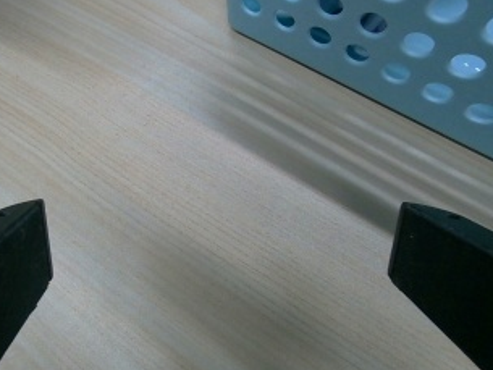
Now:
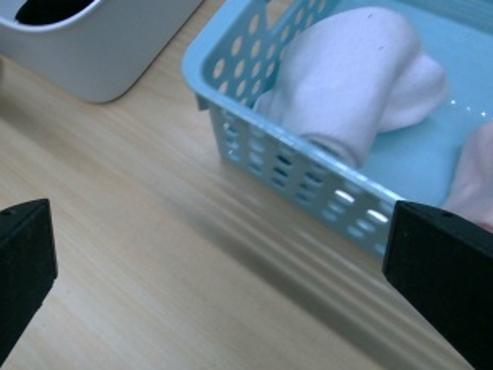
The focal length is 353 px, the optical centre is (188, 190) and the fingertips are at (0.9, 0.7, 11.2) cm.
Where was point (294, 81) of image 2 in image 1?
out of view
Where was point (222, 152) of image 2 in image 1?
[231, 19]
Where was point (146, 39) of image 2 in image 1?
out of view
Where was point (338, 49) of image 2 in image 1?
out of view
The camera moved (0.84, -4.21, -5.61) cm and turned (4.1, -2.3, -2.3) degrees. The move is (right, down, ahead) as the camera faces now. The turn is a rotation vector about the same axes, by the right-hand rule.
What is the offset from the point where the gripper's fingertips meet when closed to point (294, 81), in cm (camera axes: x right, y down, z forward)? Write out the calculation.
Match in image 1: out of view, so can't triangulate
Depth ≈ 17.2 cm
Right of the camera = (x - centre x) × depth / focal length = (294 - 188) × 17.2 / 353 = 5.2 cm
Down from the camera = (y - centre y) × depth / focal length = (81 - 190) × 17.2 / 353 = -5.3 cm
Offset = (right, down, depth) - fingertips = (5.2, -5.3, 17.2) - (0.9, 0.7, 11.2) = (4.3, -6.0, 6.0) cm
Between the fingers? no
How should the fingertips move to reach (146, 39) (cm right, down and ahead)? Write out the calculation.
Match in image 1: out of view, so can't triangulate
Depth ≈ 23.1 cm
Right of the camera = (x - centre x) × depth / focal length = (146 - 188) × 23.1 / 353 = -2.7 cm
Down from the camera = (y - centre y) × depth / focal length = (39 - 190) × 23.1 / 353 = -9.9 cm
Offset = (right, down, depth) - fingertips = (-2.7, -9.9, 23.1) - (0.9, 0.7, 11.2) = (-3.6, -10.6, 11.9) cm
Between the fingers? no
